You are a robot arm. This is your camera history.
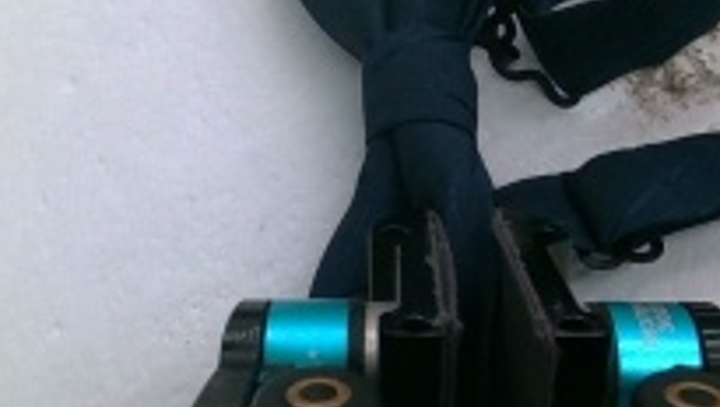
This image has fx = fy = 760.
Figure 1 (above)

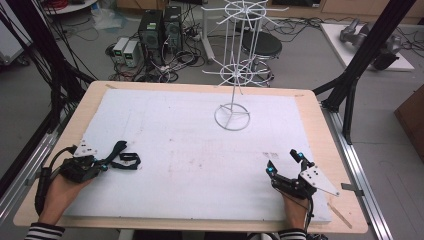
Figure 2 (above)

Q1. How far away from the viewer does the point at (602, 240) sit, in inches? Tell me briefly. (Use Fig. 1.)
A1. Somewhere near 3.7 inches.

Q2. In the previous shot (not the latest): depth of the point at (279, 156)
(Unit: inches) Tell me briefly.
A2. I'd estimate 5.3 inches.

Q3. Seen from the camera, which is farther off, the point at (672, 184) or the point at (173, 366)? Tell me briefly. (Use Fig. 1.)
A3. That would be the point at (173, 366).

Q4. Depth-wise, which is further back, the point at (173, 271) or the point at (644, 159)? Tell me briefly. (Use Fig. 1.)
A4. The point at (173, 271) is deeper.

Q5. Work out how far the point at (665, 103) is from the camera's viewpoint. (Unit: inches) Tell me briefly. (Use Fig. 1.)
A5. It's 4.9 inches away.

